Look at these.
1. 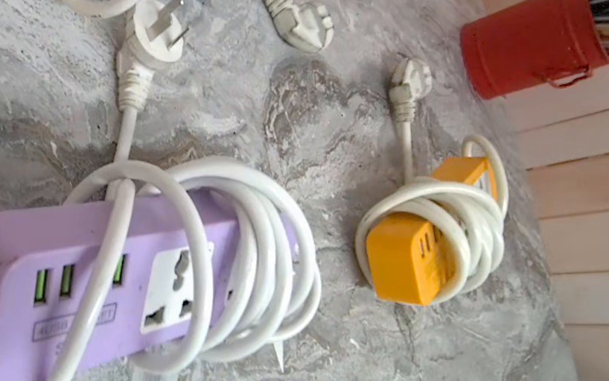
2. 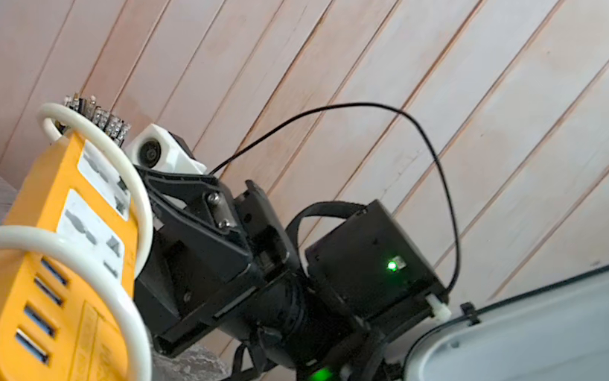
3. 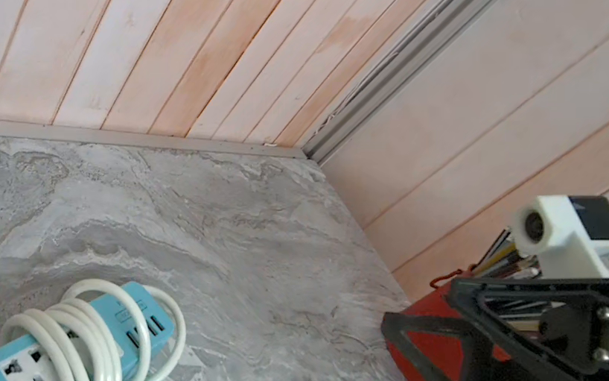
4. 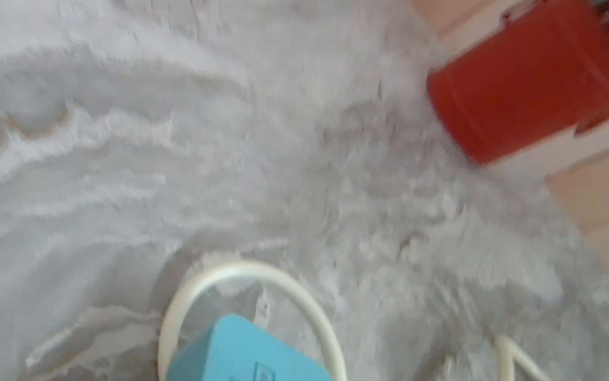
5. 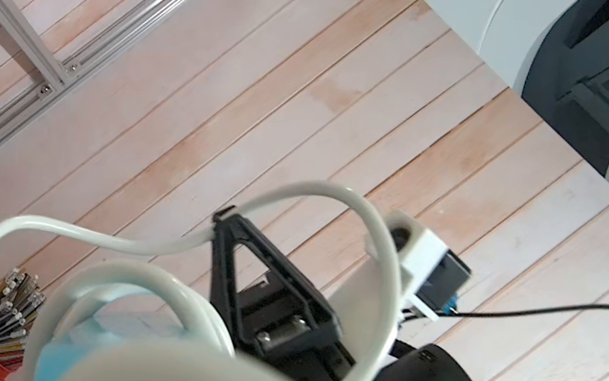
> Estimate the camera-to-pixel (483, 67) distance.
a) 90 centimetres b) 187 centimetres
a
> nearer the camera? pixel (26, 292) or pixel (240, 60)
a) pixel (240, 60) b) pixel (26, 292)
b
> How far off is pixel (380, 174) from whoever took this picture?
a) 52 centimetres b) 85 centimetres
b
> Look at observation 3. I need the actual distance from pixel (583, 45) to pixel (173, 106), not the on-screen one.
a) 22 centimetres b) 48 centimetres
b
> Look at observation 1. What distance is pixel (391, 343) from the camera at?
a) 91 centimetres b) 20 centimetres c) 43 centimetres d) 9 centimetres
c
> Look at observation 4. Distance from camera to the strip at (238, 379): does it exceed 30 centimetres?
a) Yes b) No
b
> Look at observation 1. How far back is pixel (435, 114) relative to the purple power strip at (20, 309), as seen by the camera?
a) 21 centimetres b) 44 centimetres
b
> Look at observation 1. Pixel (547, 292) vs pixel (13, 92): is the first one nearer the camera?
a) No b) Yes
a
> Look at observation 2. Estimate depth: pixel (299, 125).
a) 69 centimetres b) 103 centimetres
a
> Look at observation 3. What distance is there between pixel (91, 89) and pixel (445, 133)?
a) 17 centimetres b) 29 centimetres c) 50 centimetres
c
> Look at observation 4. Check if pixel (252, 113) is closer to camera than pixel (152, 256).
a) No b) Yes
a
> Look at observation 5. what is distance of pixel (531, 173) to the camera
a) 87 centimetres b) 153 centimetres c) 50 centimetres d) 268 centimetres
a
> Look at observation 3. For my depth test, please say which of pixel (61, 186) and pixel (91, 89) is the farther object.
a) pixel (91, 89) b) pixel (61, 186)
a
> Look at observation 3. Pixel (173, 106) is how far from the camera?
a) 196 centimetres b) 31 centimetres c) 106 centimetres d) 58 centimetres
d
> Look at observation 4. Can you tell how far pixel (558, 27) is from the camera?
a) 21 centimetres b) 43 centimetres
b
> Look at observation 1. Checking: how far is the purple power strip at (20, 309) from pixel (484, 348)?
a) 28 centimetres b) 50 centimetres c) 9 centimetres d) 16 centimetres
b
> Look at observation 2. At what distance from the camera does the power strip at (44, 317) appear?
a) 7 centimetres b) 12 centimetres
b
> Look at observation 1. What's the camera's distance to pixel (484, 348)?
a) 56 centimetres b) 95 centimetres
a
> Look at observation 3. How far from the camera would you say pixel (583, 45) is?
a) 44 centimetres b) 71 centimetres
b
